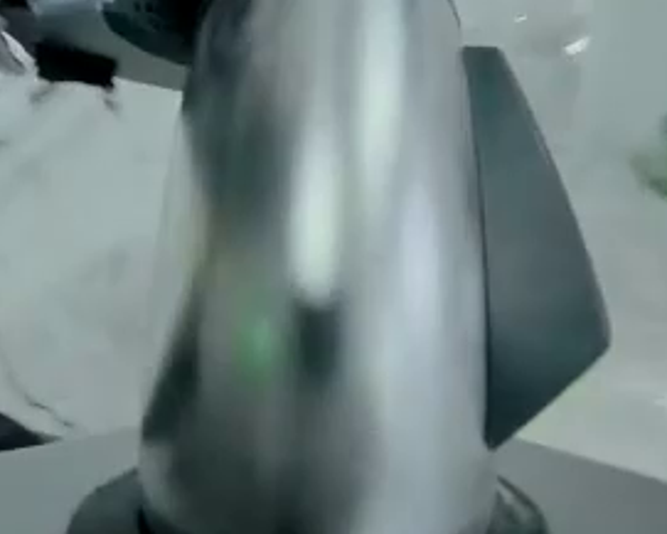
true distance the spot at pixel [131, 392] to the spot at pixel [97, 242] - 54.0 centimeters
true distance the spot at pixel [87, 190] to the spot at pixel [92, 333] - 67.8 centimeters
true distance the spot at pixel [559, 94] to the spot at pixel [589, 210] - 38.7 centimeters
the spot at pixel [559, 444] depth estimate - 43.3 centimeters
